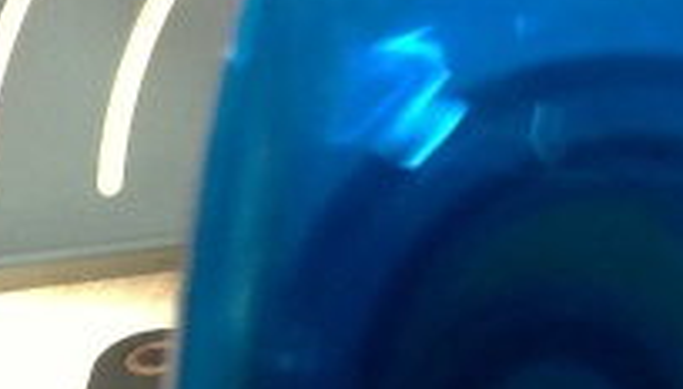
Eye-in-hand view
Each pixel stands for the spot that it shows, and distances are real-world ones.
(1) What is the distance between pixel [105, 179] and pixel [65, 380], measured point to point?
Solution: 5.7 cm
(2) What distance is pixel [31, 11] from the camera at?
Solution: 22.4 cm
(3) Tell me the distance between the camera and pixel [8, 119].
Solution: 21.8 cm
(4) What's the distance to pixel [105, 179] from the camera position?
Solution: 21.2 cm
(5) Distance from camera to pixel [21, 353]: does it exceed 9 cm? Answer yes or no.
Solution: yes
(6) Based on this photo, what's the distance between pixel [31, 11] and pixel [195, 108]?
Solution: 5.9 cm
